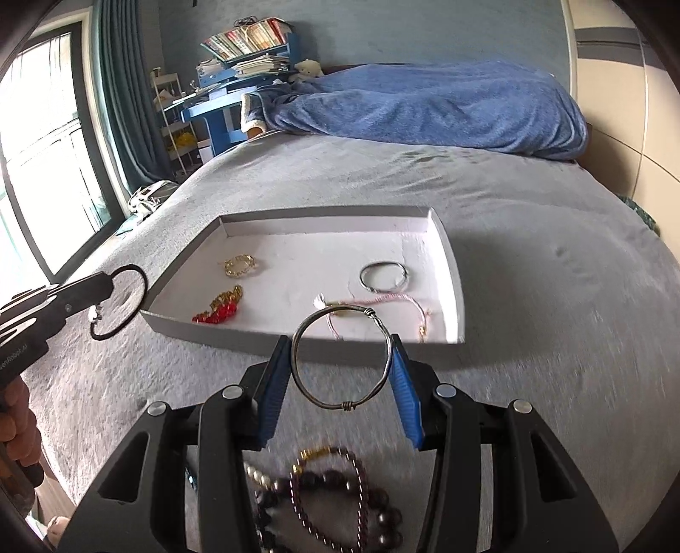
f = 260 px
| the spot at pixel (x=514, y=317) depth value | 19.7 centimetres. |
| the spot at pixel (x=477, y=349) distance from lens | 18.1 centimetres. |
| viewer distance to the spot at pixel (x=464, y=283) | 24.0 centimetres. |
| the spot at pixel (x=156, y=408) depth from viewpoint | 6.2 centimetres. |
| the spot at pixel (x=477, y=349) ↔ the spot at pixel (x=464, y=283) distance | 7.9 centimetres. |
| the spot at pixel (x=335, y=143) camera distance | 76.9 centimetres. |
